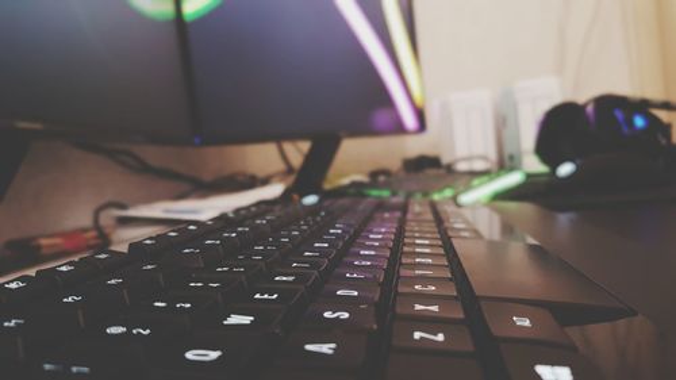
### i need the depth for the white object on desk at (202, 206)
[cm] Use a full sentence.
The depth at the white object on desk at (202, 206) is 68.4 cm.

